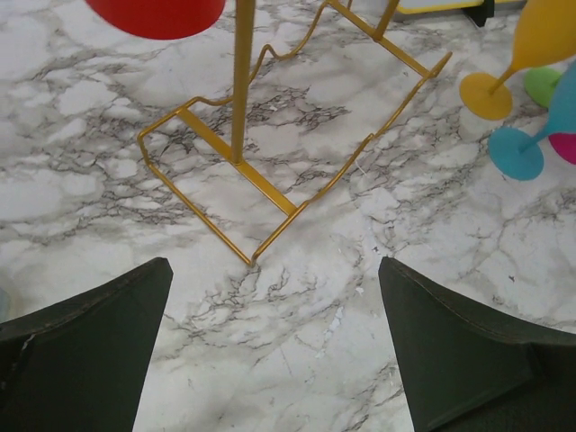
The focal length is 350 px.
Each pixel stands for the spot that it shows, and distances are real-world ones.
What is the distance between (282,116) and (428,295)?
33.7cm

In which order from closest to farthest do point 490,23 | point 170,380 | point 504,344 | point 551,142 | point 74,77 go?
1. point 504,344
2. point 170,380
3. point 74,77
4. point 551,142
5. point 490,23

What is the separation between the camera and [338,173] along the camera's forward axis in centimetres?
38.0

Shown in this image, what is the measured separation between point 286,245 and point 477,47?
0.404 m

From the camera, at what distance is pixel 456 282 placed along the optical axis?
0.364 metres

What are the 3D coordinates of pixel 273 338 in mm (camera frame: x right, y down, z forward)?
(-16, 107, 319)

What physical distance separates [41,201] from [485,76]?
547 mm

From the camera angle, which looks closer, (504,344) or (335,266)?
(504,344)

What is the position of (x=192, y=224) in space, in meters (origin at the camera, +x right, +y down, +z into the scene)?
(-0.096, 0.004, 0.344)

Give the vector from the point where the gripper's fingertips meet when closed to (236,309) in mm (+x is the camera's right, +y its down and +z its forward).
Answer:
(-43, 62, 174)

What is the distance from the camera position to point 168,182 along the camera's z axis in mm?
352

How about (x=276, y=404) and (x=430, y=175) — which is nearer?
(x=276, y=404)

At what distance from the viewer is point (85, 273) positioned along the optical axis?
31.4 cm

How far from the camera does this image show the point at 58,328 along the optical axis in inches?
3.04

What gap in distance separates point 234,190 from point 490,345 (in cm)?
31.5

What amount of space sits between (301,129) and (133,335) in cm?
32.5

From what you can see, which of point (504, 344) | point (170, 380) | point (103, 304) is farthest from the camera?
point (170, 380)

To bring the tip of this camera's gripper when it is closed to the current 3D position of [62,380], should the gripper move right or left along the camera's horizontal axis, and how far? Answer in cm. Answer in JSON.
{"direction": "left", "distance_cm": 4.5}

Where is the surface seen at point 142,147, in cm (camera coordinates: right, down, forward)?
(-13.8, -6.8, 32.7)

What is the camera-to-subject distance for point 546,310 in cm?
36.8

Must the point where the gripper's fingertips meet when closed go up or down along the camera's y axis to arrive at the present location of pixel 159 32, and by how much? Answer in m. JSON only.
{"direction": "up", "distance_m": 0.123}

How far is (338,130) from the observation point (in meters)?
0.407

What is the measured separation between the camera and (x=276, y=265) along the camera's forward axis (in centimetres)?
34.2

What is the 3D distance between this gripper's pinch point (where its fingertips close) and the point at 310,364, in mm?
202

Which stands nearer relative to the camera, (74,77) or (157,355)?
(157,355)

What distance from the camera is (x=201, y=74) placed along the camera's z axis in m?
0.406

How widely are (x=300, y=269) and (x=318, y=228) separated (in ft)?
0.156
